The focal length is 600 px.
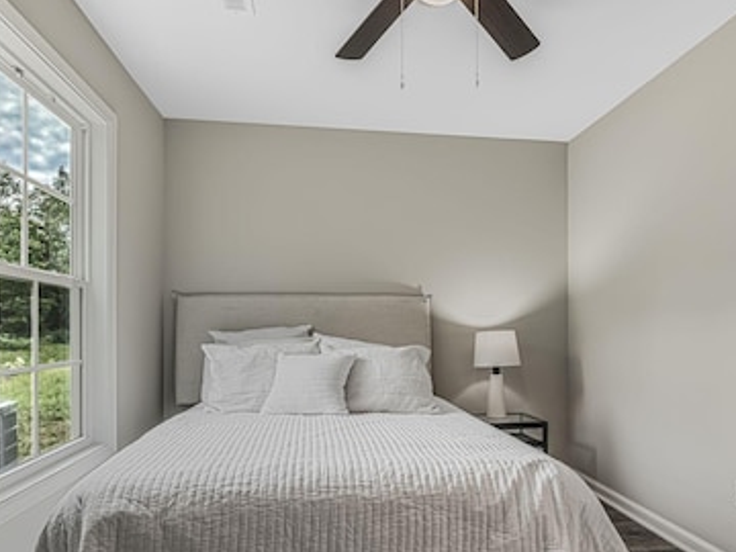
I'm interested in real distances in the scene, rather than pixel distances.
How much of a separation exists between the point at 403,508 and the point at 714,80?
7.74 feet

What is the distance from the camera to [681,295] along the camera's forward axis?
2.82m

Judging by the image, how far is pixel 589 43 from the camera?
9.18ft

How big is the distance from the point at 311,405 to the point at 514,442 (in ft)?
3.60

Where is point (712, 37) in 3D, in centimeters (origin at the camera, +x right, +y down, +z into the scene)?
(155, -106, 267)

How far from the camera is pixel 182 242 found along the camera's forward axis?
3.86 meters

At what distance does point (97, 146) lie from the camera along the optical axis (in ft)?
9.79

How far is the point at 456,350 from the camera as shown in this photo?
396 cm

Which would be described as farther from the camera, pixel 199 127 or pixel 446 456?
pixel 199 127

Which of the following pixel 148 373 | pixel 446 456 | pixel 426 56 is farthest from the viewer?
pixel 148 373

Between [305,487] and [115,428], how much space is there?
1758 millimetres

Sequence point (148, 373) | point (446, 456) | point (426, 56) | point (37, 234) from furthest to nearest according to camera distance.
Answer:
point (148, 373) → point (426, 56) → point (37, 234) → point (446, 456)

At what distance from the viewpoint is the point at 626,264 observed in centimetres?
335

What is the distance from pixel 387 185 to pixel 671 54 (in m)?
1.80

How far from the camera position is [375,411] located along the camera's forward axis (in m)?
2.82

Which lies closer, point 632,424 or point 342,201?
point 632,424

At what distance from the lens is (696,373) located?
8.83ft

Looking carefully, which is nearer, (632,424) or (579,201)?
(632,424)

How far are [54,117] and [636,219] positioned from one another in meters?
2.90

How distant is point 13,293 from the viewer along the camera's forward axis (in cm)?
231

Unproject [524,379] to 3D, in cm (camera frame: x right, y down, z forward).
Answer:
(107, 71, 398)

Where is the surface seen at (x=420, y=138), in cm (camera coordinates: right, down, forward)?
(36, -91, 406)

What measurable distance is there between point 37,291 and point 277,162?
1807mm
